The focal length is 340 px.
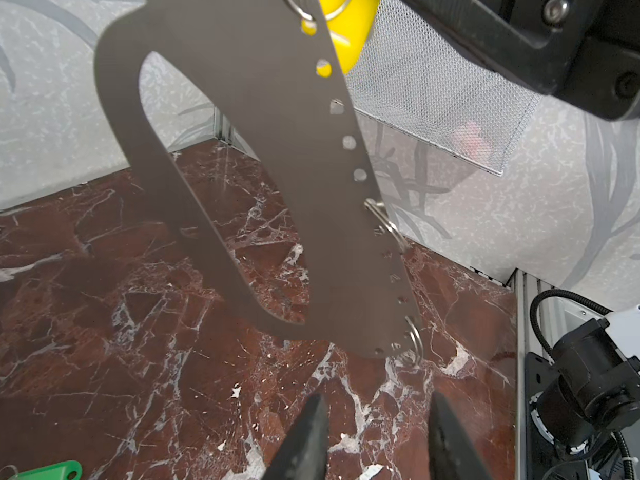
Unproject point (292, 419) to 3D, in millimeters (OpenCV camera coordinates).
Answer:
(-24, 174, 386)

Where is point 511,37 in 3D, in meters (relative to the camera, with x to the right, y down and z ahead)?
(0.061, -0.060, 0.097)

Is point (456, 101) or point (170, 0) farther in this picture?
point (456, 101)

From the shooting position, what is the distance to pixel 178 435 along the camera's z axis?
362 millimetres

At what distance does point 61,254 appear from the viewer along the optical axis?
0.494m

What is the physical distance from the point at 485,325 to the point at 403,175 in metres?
0.324

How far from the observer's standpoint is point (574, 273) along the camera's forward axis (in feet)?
2.032

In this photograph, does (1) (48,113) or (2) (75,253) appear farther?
(1) (48,113)

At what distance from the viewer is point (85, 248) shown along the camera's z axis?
508mm

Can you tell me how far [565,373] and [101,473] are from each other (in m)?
0.453

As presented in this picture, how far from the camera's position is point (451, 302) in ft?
1.836

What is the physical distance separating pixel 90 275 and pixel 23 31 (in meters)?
0.304

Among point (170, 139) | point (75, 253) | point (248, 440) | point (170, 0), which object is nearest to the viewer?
point (170, 0)

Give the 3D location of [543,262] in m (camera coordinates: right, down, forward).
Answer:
(0.454, 0.044, 0.640)

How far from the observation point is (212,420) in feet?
1.229

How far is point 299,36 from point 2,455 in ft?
1.328

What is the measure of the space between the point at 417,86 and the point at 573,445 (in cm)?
55.9

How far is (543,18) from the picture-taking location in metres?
0.098

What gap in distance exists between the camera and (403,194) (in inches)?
28.49

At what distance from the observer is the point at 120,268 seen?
1.619ft

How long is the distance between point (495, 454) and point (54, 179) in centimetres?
71.9

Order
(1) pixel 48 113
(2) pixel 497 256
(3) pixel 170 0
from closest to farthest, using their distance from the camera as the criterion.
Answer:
(3) pixel 170 0 < (1) pixel 48 113 < (2) pixel 497 256

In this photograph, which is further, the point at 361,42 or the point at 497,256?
the point at 497,256
